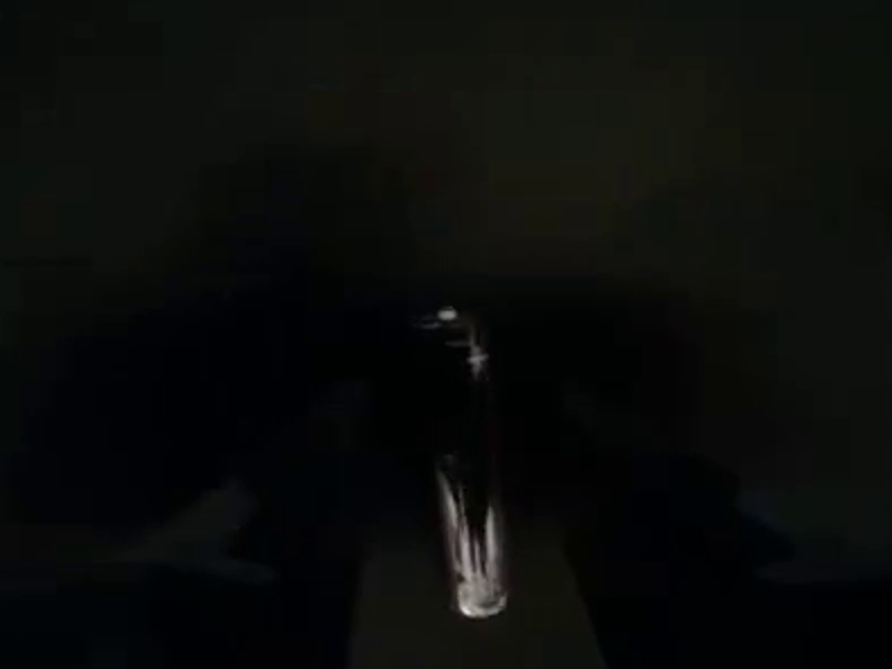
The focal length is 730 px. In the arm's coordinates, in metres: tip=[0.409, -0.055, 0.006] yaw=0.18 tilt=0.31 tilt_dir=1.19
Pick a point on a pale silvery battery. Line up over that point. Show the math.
Pale silvery battery: at (474, 530)
Going straight down, the gripper lands at: (453, 416)
Error right in the picture ~ 0.002 m
Error up in the picture ~ -0.016 m
Picture right, in the arm's axes = (cos(yaw), sin(yaw)) = (cos(0.18), sin(0.18)) = (0.984, 0.179)
Picture up, in the arm's axes = (-sin(yaw), cos(yaw)) = (-0.179, 0.984)
Move = error right * picture right + error up * picture up = 0.002 * (0.984, 0.179) + (-0.016) * (-0.179, 0.984) = (0.005, -0.015) m
New position = tip + move = (0.409, -0.055) + (0.005, -0.015) = (0.414, -0.070) m
Distance to move = sqrt(0.005**2 + (-0.015)**2) = 0.016 m
Lined up before the move (within 0.02 m)? 0.016 < 0.02, so yes
